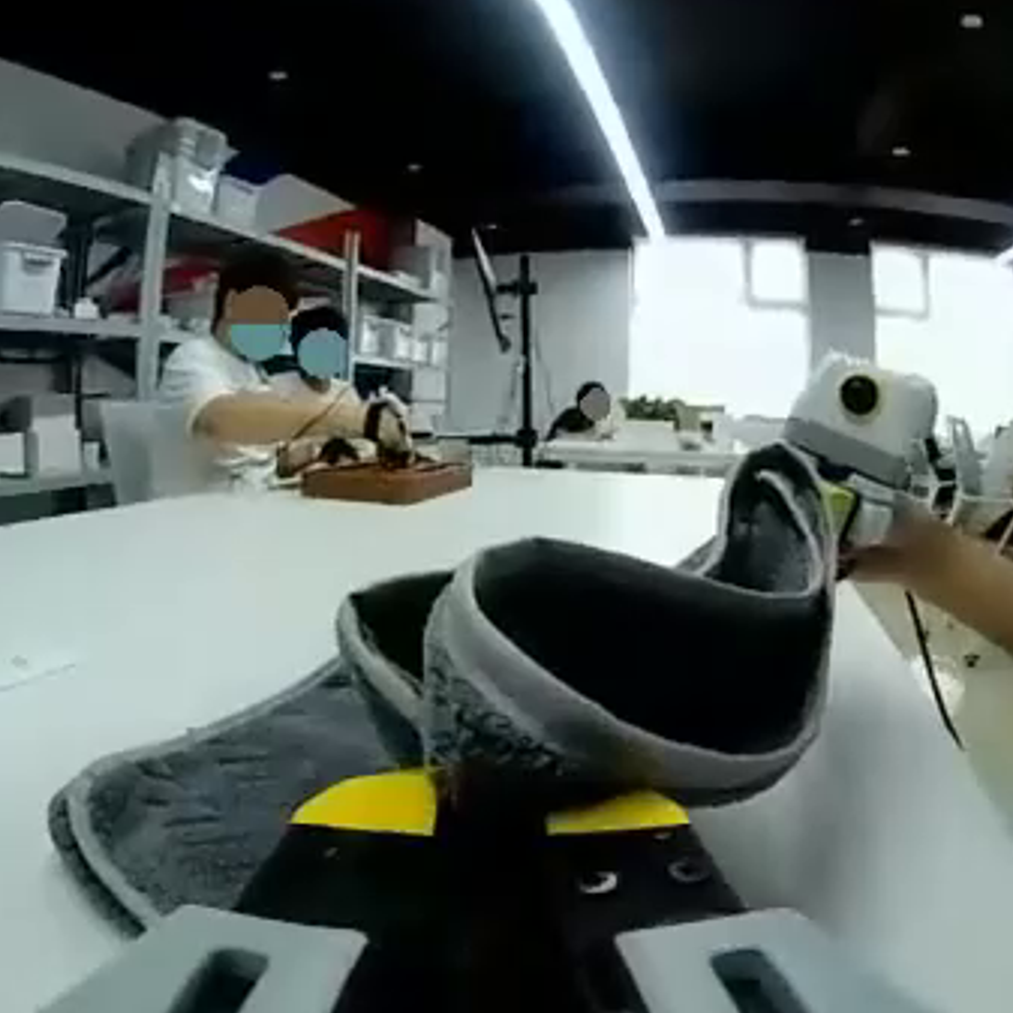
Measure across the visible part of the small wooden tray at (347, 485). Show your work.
True size ≈ 35.7 cm
Opposite edges: (305, 483), (470, 483)
Apparent size = 470 - 305 = 165 px
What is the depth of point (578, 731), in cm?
9.3
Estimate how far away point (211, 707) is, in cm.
34.1
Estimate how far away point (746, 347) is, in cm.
548.3
